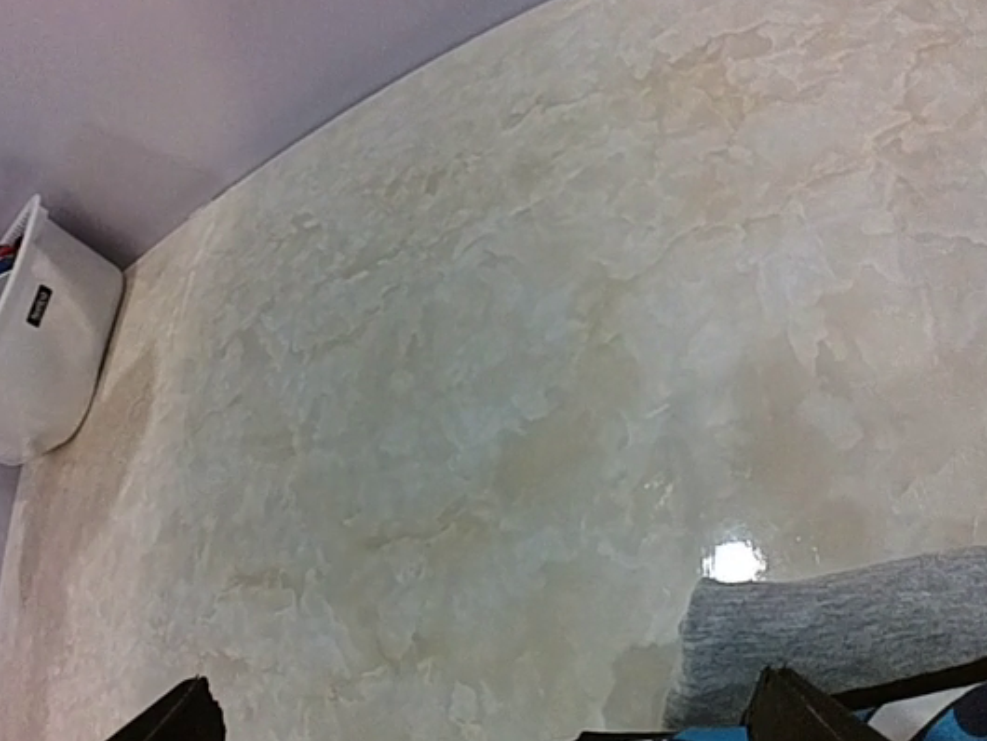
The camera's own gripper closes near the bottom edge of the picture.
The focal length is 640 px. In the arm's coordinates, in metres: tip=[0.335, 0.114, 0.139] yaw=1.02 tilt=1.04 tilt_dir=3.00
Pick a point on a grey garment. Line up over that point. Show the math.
Grey garment: pixel (905, 619)
Spot straight below the gripper: (678, 698)
Error right in the picture ≈ 0.070 m
Error up in the picture ≈ 0.011 m
Picture right, in the arm's axes = (cos(yaw), sin(yaw)) = (cos(1.02), sin(1.02)) = (0.523, 0.852)
Picture up, in the arm's axes = (-sin(yaw), cos(yaw)) = (-0.852, 0.523)
Move = error right * picture right + error up * picture up = 0.070 * (0.523, 0.852) + 0.011 * (-0.852, 0.523) = (0.027, 0.065) m
Goal = tip + move = (0.335, 0.114) + (0.027, 0.065) = (0.362, 0.179) m
Distance to move = sqrt(0.027^2 + 0.065^2) = 0.070 m
Lined up already (within 0.02 m)? 0.070 >= 0.02, so no
